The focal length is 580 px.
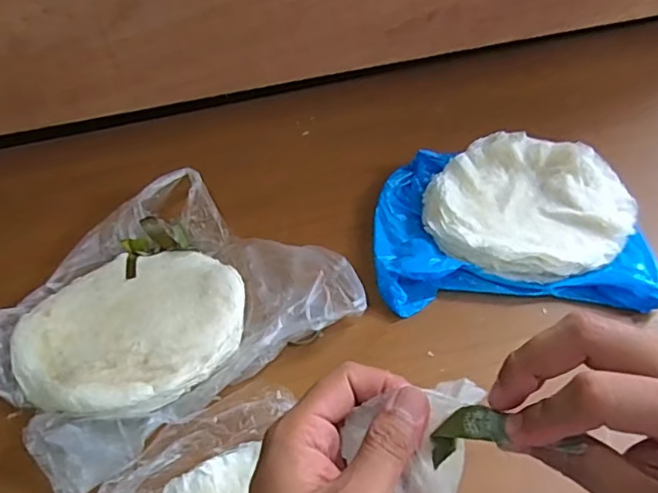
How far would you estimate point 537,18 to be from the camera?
0.94 meters

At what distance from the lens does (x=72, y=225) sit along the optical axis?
725 mm

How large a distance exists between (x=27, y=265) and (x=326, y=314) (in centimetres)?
36.5

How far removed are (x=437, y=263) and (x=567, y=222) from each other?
0.514 ft

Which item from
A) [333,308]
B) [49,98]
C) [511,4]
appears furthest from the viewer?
[511,4]

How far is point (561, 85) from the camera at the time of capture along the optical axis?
0.88 meters

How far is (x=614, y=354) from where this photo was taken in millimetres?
236

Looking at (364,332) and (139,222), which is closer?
(364,332)

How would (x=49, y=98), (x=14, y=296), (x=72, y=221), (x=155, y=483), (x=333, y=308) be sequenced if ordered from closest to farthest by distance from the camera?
(x=155, y=483) < (x=333, y=308) < (x=14, y=296) < (x=72, y=221) < (x=49, y=98)

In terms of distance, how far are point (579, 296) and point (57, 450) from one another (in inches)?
19.20

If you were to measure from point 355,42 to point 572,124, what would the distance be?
345 mm

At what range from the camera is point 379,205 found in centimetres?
68.2

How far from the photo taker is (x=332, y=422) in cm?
27.6

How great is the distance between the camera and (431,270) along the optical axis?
586 mm

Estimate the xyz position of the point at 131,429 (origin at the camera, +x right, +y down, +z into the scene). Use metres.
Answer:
(-0.163, 0.152, 0.485)

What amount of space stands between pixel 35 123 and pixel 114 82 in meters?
0.13

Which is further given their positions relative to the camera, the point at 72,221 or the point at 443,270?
the point at 72,221

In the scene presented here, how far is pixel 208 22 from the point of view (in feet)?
2.66

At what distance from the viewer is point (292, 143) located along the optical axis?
2.731 ft

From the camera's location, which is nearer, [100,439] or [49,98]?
[100,439]

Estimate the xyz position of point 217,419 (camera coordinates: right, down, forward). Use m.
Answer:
(-0.093, 0.145, 0.489)

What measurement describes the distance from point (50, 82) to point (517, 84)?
2.243 feet

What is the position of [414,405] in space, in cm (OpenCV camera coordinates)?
(4.0, 7.5, 27.4)
